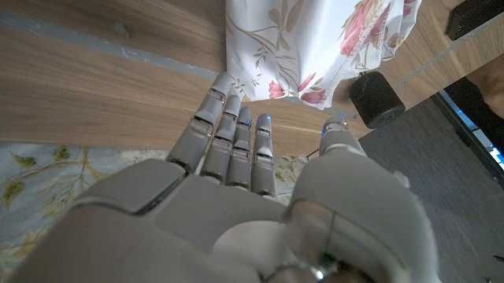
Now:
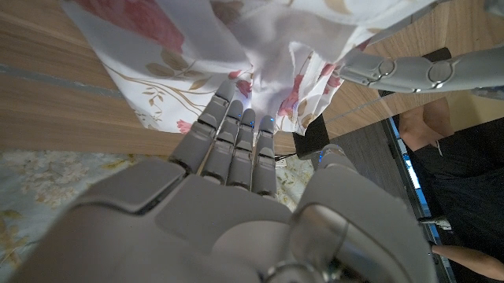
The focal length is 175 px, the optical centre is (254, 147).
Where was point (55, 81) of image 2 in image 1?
[175, 65]
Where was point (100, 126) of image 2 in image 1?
[190, 116]
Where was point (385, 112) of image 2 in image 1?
[455, 70]
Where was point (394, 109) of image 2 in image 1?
[467, 64]
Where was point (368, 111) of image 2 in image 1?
[435, 71]
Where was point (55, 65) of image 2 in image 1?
[179, 48]
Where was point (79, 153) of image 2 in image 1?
[168, 152]
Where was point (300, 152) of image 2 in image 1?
[370, 116]
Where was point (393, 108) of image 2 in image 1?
[465, 62]
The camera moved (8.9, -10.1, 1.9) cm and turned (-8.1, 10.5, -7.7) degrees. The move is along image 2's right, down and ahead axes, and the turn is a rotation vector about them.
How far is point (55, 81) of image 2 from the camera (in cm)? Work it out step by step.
Same point in image 1: (175, 65)
Lens distortion: small, but non-square pixels can throw off triangulation
Depth ≈ 21.3 cm
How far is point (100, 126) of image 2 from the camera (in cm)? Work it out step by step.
Same point in image 1: (190, 116)
Lens distortion: small
Without the rotation = (190, 116) rotated by (8.1, -10.5, 7.7) degrees = (154, 74)
Shift in x = 154 - 100 = 54 px
Pixels from centre = 154 - 254 = -100 px
Depth = (focal length × move right - pixels from centre × move ahead) / shift = (175 × 8.9 - (-100) × 1.9) / 54 = (1557.5 - (-190)) / 54 = 1747.5 / 54 = 32.4 cm
